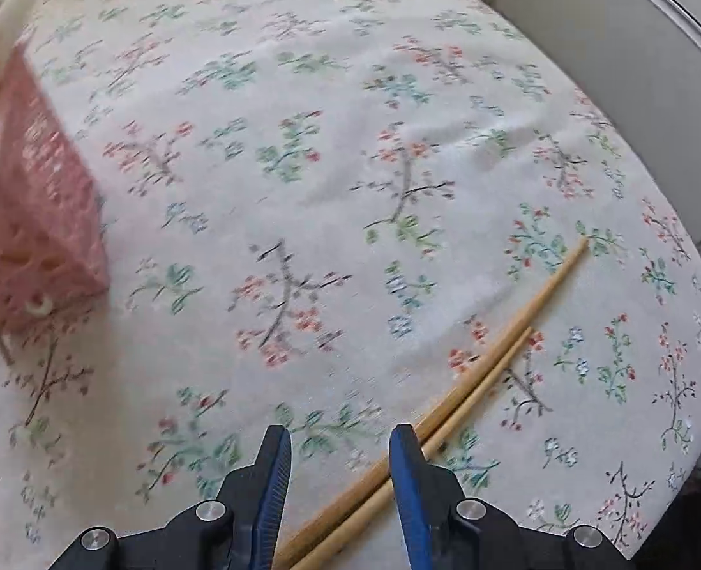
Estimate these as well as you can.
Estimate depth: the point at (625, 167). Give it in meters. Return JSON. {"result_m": 0.247}
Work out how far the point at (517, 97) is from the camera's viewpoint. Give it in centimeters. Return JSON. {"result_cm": 24.9}
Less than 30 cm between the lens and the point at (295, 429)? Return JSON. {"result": true}
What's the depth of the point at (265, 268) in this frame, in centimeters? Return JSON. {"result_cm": 17.3}
